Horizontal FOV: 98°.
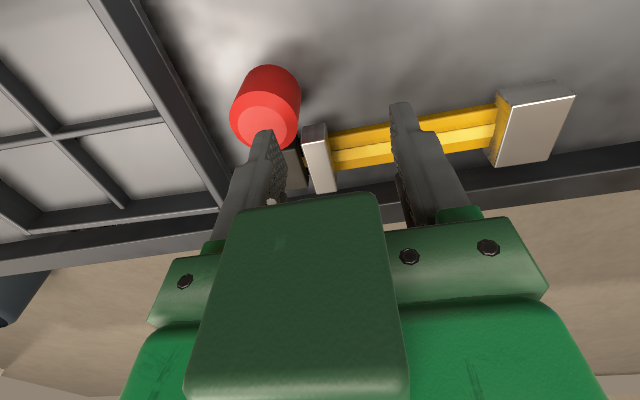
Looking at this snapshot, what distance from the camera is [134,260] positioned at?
1.952 m

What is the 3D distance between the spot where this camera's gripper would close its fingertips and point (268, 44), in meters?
0.087

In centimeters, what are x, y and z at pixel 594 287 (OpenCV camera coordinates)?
(213.5, 68.0, 217.2)

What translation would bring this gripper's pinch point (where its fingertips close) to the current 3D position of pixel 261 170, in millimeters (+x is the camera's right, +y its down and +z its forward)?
(-34, 21, -29)

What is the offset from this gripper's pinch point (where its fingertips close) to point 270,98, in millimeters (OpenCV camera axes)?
(-37, -27, 12)

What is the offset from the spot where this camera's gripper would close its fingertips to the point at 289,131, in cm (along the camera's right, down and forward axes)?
(-2.7, -1.0, 2.5)

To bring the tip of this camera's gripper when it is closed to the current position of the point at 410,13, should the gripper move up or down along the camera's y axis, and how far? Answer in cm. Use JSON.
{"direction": "up", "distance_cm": 8.1}

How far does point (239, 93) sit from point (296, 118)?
3.8 cm

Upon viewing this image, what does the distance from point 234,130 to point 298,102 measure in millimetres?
47

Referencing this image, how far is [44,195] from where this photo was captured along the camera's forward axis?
278mm

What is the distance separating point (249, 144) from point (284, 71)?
0.188ft

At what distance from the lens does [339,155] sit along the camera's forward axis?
0.771ft

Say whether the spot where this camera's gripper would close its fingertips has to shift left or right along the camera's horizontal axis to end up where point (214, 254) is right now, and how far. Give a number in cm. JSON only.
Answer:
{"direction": "left", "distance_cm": 3.9}

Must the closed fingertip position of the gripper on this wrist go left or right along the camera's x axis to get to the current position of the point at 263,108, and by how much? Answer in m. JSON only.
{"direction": "left", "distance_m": 0.041}

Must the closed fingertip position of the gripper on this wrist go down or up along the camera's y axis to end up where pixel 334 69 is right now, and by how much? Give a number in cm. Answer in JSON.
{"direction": "up", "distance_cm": 5.8}

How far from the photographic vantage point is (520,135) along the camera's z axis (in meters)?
0.204

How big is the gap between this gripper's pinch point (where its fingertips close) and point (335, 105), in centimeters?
7.3

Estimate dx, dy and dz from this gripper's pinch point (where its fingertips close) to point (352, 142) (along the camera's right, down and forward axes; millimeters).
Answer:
(19, -13, 74)

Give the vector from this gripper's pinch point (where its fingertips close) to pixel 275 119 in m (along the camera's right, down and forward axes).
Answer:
(-0.035, -0.016, 0.017)

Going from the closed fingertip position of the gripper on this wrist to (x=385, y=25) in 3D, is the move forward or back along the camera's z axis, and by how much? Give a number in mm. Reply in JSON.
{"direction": "forward", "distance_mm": 23}
